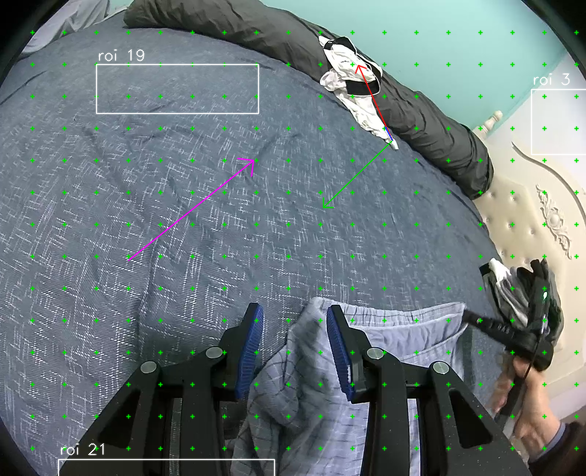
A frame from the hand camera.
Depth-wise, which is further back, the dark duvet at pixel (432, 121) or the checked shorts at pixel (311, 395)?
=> the dark duvet
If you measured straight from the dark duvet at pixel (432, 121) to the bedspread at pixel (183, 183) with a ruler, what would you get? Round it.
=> approx. 97 cm
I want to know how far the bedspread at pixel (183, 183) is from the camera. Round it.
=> approx. 17 cm
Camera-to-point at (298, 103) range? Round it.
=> approx. 40 cm
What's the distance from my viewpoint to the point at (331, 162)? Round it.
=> approx. 33 cm
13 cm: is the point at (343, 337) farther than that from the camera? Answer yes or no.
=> no
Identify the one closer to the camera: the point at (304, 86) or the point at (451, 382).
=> the point at (451, 382)
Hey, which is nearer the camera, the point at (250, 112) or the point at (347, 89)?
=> the point at (250, 112)
